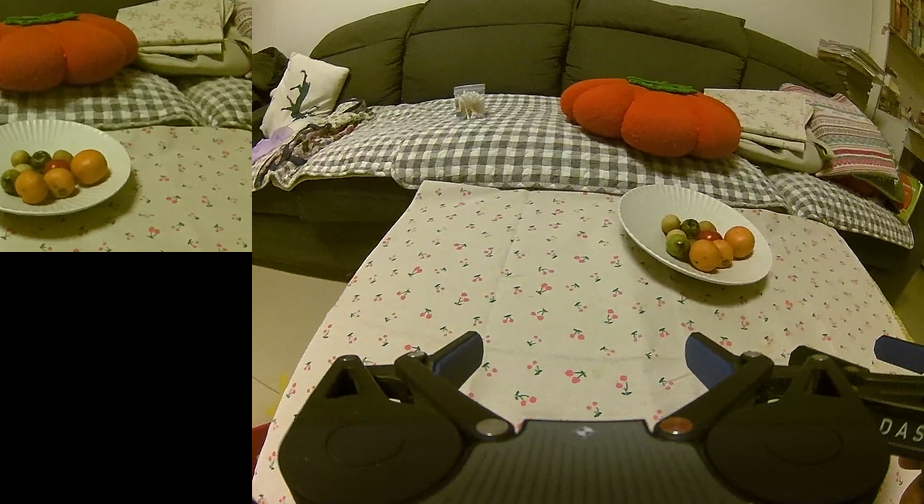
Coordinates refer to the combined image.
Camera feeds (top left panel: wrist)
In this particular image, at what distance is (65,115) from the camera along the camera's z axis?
51.4 centimetres

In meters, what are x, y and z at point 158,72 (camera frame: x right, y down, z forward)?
(0.078, -0.123, 0.728)

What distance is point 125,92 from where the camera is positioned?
0.57m

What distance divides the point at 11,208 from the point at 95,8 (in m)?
0.79

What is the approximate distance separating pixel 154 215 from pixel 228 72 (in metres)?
0.45

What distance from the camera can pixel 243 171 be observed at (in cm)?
44.8

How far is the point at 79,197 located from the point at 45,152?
0.09 meters

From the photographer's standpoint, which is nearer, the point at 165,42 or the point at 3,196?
the point at 3,196

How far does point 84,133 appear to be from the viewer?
45.3 centimetres

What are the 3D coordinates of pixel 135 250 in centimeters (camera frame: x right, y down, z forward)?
(1.3, 12.0, 30.0)

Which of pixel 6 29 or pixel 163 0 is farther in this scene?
pixel 163 0

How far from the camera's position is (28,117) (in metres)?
0.50

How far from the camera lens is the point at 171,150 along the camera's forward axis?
489 millimetres

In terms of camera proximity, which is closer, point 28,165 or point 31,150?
point 28,165

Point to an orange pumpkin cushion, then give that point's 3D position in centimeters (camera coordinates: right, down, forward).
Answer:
[43, 50], at (-12.4, -12.4, 49.6)

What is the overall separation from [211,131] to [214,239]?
230 mm

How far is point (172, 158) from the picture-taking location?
47.3cm

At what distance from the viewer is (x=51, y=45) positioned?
0.51 m
